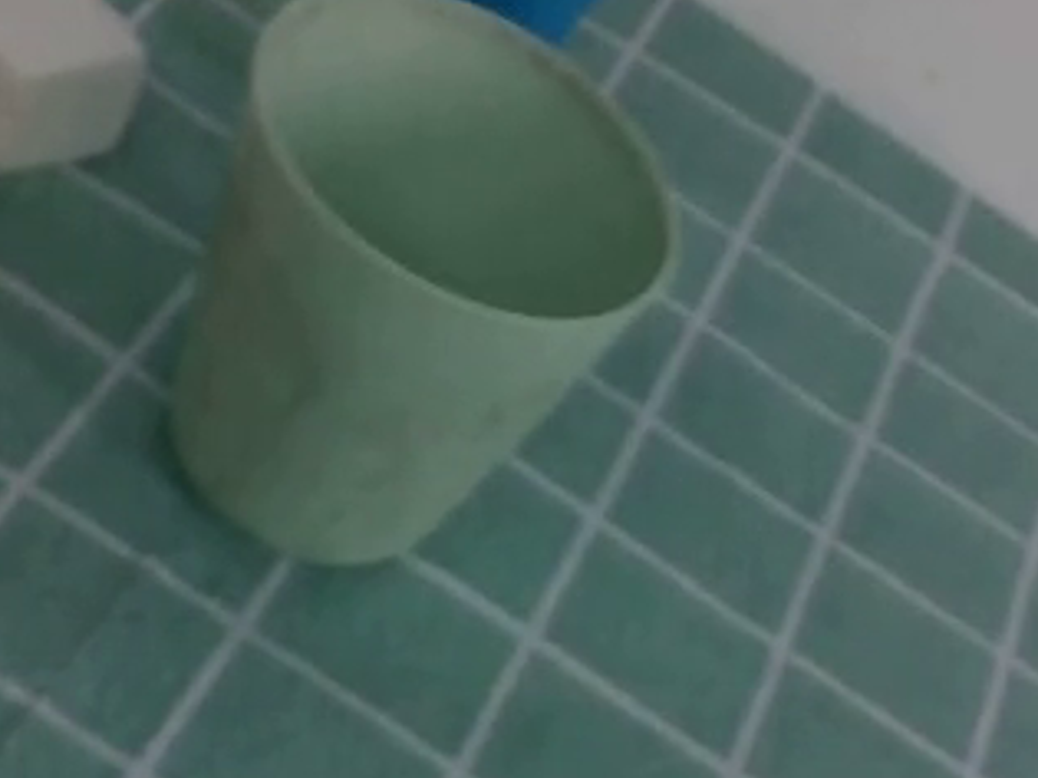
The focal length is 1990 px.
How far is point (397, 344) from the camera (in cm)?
33.0
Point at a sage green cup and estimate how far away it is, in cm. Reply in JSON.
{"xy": [416, 291], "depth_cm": 31.9}
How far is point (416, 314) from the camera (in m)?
0.323
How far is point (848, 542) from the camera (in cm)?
46.9
